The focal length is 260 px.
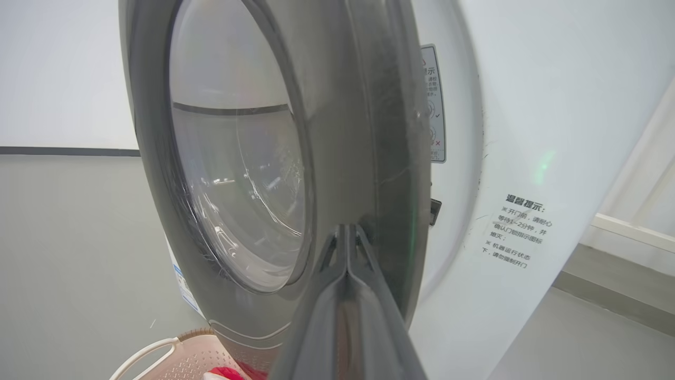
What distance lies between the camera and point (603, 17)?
0.389ft

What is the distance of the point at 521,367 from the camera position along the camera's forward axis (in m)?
0.57

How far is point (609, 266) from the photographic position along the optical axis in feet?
2.54

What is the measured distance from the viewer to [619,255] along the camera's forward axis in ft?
2.70

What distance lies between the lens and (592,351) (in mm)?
602

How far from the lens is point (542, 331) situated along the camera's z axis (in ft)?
2.15

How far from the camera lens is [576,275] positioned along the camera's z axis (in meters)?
0.82

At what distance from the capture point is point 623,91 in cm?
12.3

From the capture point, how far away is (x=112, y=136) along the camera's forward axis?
122.1cm
